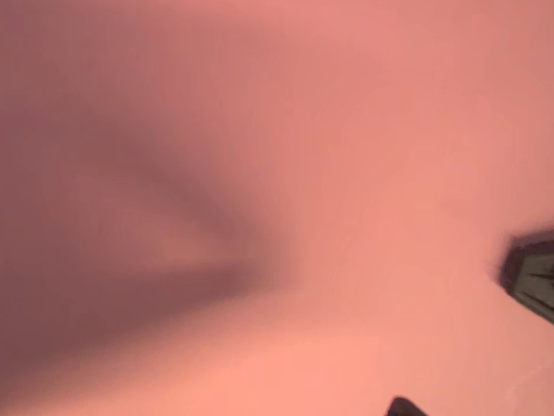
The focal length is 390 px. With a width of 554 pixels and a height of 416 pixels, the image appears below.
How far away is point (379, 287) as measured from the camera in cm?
15.0

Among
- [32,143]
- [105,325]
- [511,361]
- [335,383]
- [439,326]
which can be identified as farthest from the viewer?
[511,361]

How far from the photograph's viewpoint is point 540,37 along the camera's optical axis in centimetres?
16.5

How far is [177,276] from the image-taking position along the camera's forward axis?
10.8cm

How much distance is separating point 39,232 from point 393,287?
119 mm

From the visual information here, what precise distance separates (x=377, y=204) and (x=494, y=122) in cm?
5.5

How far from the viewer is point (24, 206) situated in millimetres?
81

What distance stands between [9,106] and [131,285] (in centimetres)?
5.2

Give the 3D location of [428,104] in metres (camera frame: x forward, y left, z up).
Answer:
(0.140, -0.046, 0.031)

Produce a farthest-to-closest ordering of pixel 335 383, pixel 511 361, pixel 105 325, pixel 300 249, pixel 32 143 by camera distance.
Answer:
pixel 511 361, pixel 335 383, pixel 300 249, pixel 105 325, pixel 32 143

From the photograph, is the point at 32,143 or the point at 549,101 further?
the point at 549,101

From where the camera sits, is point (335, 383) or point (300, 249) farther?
point (335, 383)

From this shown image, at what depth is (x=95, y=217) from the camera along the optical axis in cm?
9.1

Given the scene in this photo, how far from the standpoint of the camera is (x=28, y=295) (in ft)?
0.282

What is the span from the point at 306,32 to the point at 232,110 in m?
0.030

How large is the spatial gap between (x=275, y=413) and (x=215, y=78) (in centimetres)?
10.7

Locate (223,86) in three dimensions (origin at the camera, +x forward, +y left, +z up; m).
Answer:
(0.103, 0.015, 0.030)

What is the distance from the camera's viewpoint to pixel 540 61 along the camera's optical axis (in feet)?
0.550

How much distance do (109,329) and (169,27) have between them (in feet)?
0.247

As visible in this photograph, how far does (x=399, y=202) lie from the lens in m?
0.144

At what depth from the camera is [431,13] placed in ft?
0.443

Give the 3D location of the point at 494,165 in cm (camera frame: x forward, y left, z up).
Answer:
(16.5, -7.5, 1.5)
